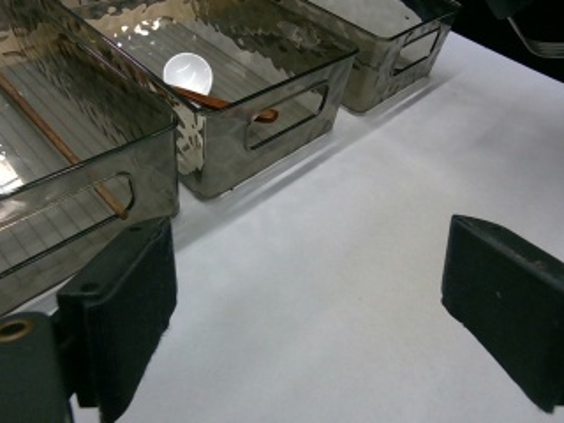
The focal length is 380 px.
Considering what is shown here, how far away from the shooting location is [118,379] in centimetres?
6.8

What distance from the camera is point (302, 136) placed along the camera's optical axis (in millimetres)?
311

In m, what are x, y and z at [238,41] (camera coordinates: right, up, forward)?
(-0.044, 0.173, 0.389)

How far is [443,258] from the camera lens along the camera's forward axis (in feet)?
0.888

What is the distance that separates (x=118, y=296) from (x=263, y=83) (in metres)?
0.342

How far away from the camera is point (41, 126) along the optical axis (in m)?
0.279

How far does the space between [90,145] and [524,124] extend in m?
0.425

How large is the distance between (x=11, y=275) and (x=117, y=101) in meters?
0.137

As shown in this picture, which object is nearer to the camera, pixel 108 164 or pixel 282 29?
pixel 108 164

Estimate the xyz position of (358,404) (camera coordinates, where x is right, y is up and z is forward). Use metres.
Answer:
(0.040, -0.101, 0.198)

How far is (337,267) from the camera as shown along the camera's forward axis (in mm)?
253

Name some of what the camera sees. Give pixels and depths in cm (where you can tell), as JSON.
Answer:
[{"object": "fork", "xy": [554, 46]}, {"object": "white spoon", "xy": [189, 71], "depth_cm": 34.0}]

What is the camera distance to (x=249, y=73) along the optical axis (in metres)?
0.387

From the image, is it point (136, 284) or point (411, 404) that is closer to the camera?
point (136, 284)

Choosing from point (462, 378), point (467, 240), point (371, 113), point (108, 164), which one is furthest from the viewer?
point (371, 113)

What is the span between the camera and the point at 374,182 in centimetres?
31.2

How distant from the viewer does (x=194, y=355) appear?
20.2 cm

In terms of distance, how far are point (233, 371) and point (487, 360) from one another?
0.149 meters
